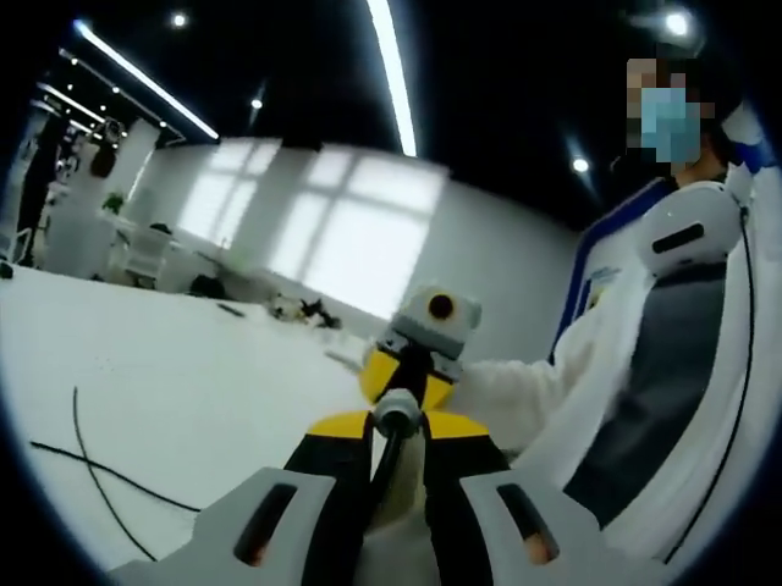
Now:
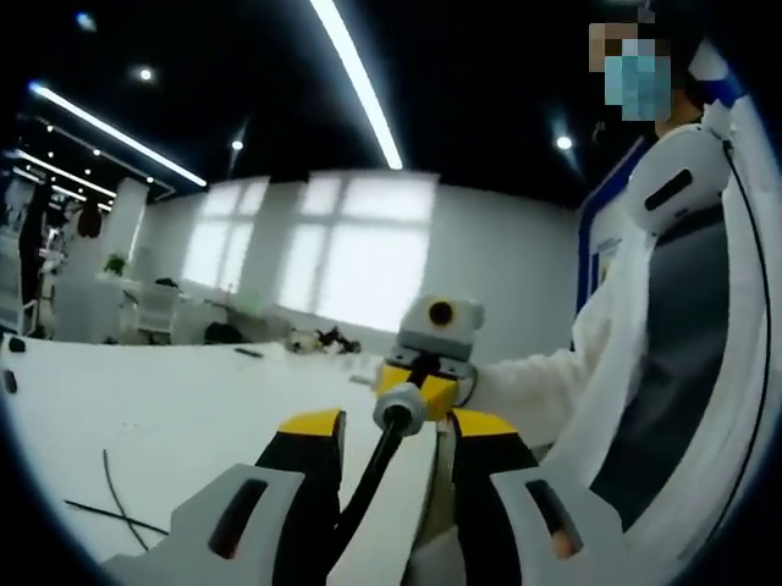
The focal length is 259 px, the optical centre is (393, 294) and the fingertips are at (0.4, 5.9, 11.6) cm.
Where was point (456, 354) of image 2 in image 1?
[448, 351]
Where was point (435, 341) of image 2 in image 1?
[430, 334]
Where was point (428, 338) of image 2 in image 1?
[424, 330]
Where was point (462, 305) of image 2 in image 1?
[463, 303]
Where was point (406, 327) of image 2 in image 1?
[404, 314]
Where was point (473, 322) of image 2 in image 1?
[470, 322]
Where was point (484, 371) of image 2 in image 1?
[467, 370]
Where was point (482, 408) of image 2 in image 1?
[456, 408]
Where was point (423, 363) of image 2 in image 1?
[412, 353]
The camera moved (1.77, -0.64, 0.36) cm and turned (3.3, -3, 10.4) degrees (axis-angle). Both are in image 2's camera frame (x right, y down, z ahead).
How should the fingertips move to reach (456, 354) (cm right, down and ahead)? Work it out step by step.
Match in image 1: (448, 351)
Lens distortion: small
Corrected for the turn = (448, 351) rotated by (-3.3, 3, -10.4) degrees = (474, 355)
Disparity in x = 474 − 456 = 18 px
Pixels from centre = 474 − 393 = 81 px
Depth = (focal length × move right − pixels from centre × move ahead) ÷ disparity = (259 × 1.77 − 81 × 0.36) ÷ 18 = (458.43 − 29.16) ÷ 18 = 429.27 ÷ 18 = 23.8 cm
Right of the camera ≈ 6.0 cm
Down from the camera ≈ 5.8 cm
From the fingertips = (right, down, depth) − fingertips = (6.0, 5.8, 23.8) − (0.4, 5.9, 11.6) = (5.6, -0.1, 12.2) cm
Between the fingers? no
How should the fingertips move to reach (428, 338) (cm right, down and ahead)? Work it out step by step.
Match in image 1: (424, 330)
Lens distortion: small
Corrected for the turn = (424, 330) rotated by (-3.3, 3, -10.4) degrees = (446, 338)
Disparity in x = 446 − 428 = 18 px
Pixels from centre = 446 − 393 = 53 px
Depth = (focal length × move right − pixels from centre × move ahead) ÷ disparity = (259 × 1.77 − 53 × 0.36) ÷ 18 = (458.43 − 19.08) ÷ 18 = 439.35 ÷ 18 = 24.4 cm
Right of the camera ≈ 3.3 cm
Down from the camera ≈ 4.3 cm
From the fingertips = (right, down, depth) − fingertips = (3.3, 4.3, 24.4) − (0.4, 5.9, 11.6) = (2.9, -1.6, 12.8) cm
Between the fingers? no
